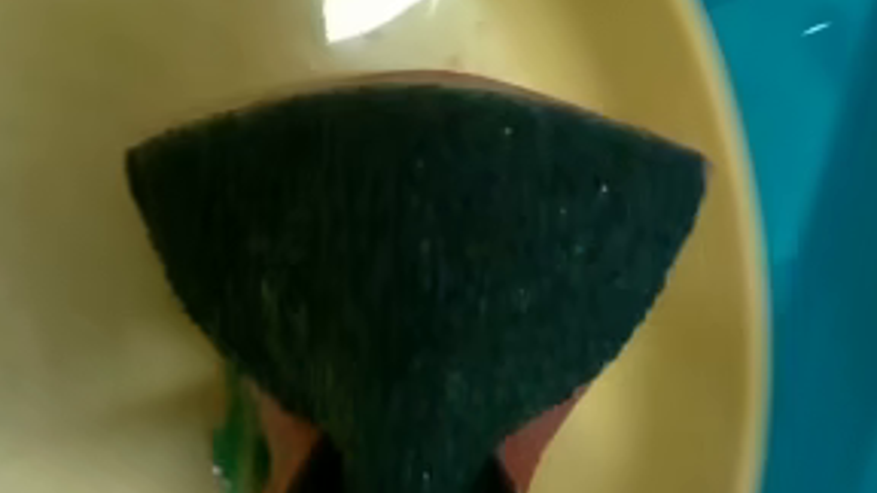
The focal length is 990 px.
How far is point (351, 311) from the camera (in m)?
0.083
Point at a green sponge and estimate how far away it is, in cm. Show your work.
Position in the image: (418, 232)
Opposite edges: (245, 373), (567, 108)
Apparent size = √((567 − 245)² + (373 − 108)²) = 417 px
Physical size ≈ 3.7 cm
Distance = focal length × physical size / apparent size = 990 × 3.7 / 417 = 8.8 cm
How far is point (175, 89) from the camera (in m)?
0.114
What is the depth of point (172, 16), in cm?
11.4
